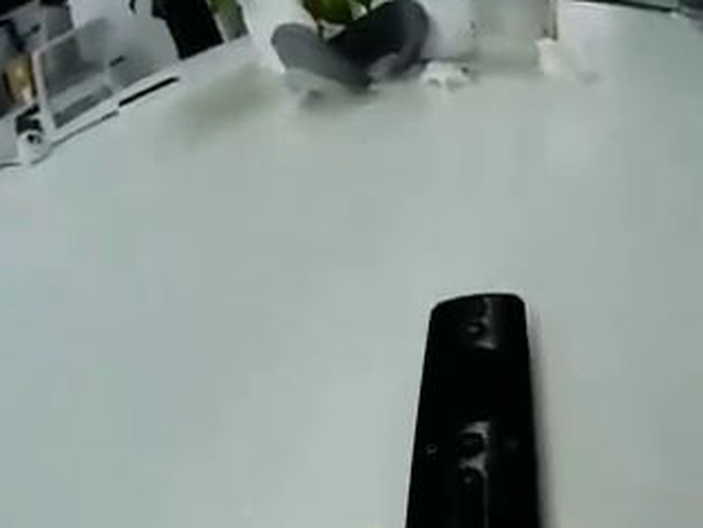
<question>what is distance between the white bench located at 147,400 and the remote located at 471,511
Tell me briefly.</question>
<answer>~14.8 cm</answer>
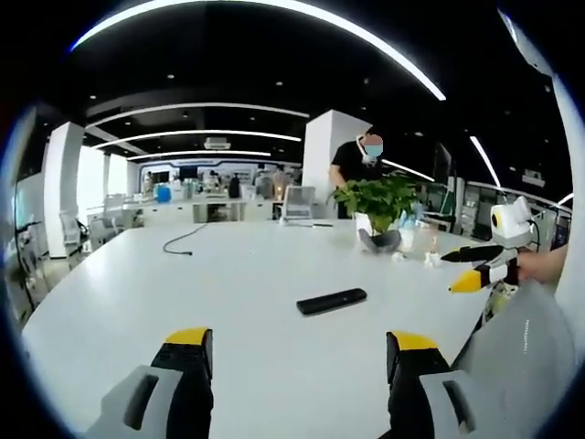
<question>what is distance between the black remote control located at 331,301 and the potted plant located at 380,212
Tell me briefly.</question>
<answer>~50.6 cm</answer>
